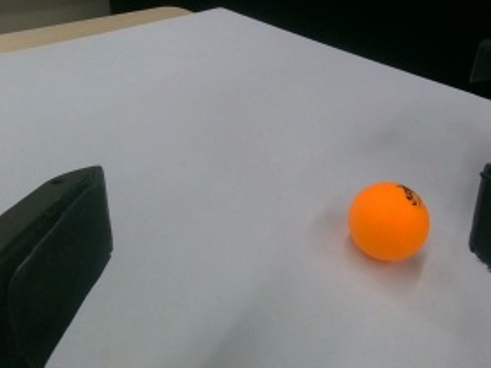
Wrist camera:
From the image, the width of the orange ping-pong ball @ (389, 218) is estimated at 1.5 inches.
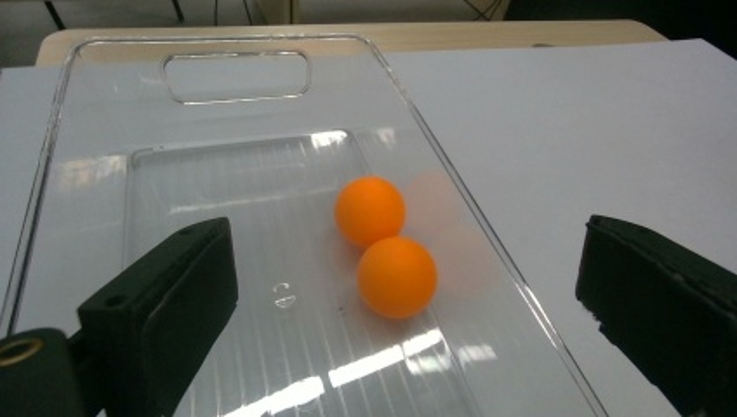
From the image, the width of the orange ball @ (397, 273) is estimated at 1.5 inches.
